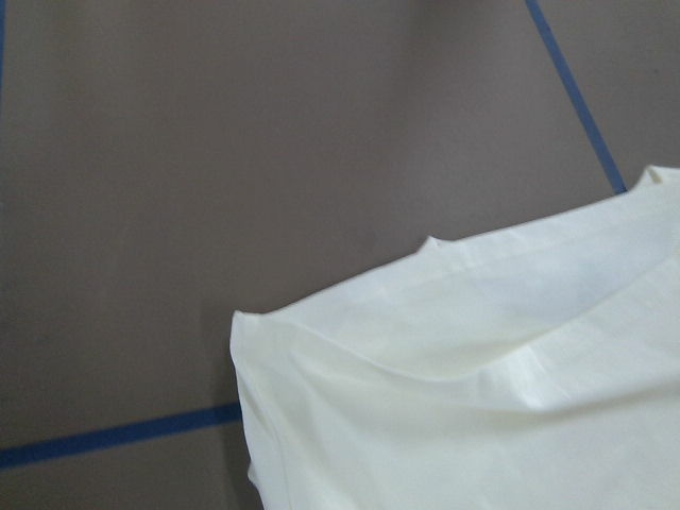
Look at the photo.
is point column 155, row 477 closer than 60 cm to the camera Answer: Yes
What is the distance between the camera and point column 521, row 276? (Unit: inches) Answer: 11.4 in
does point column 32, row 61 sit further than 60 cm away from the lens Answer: No
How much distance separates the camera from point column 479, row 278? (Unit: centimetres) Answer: 28.8 cm
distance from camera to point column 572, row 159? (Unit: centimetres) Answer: 32.9 cm
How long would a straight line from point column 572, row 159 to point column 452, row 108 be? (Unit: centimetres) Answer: 8.7 cm
